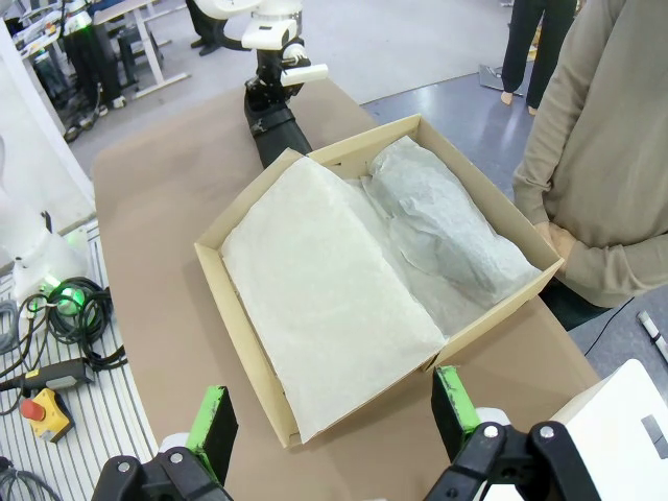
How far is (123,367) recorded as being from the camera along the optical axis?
59.3cm

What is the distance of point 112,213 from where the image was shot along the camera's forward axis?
717mm

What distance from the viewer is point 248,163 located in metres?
0.71

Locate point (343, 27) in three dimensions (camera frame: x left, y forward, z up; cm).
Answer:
(-12.2, 257.3, 182.0)

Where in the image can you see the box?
[245, 355]

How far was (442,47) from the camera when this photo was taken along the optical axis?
88.51 inches

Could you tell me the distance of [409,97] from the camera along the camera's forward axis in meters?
2.04

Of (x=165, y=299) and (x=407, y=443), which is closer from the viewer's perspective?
(x=407, y=443)

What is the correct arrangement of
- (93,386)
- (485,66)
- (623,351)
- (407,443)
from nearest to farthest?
(407,443) < (93,386) < (623,351) < (485,66)

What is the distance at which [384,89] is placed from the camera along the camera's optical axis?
205.7 centimetres

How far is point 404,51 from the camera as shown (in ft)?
7.45

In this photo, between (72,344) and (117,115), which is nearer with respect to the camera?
(72,344)

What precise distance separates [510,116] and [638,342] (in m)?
1.42

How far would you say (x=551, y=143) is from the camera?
496mm

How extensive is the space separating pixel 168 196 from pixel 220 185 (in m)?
0.12

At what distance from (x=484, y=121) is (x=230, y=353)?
188.7 centimetres

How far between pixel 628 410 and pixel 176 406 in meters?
0.57

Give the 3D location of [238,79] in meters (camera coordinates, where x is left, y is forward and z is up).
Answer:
(0.573, 2.202, 1.166)
